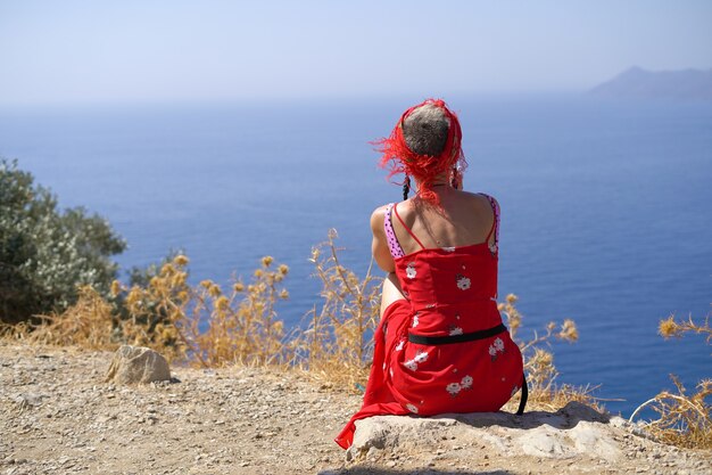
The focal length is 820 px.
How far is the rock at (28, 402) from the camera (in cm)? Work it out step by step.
Opposite edges: (14, 400), (45, 397)
Physical size ≈ 19.7 cm
Size in the image = √((45 − 14)² + (400 − 397)²) = 31 px
Depth = focal length × physical size ÷ size in the image = 820 × 19.7 ÷ 31 = 521.1 cm
